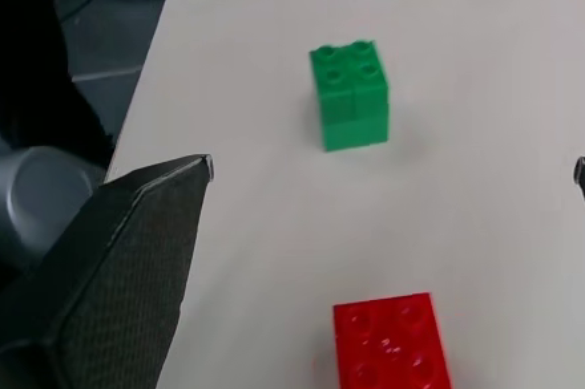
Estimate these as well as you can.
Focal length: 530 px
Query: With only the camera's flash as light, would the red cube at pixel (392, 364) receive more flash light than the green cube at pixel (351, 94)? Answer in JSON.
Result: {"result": "yes"}
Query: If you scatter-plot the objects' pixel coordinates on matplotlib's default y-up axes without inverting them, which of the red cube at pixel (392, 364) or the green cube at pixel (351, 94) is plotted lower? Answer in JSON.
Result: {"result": "the green cube"}
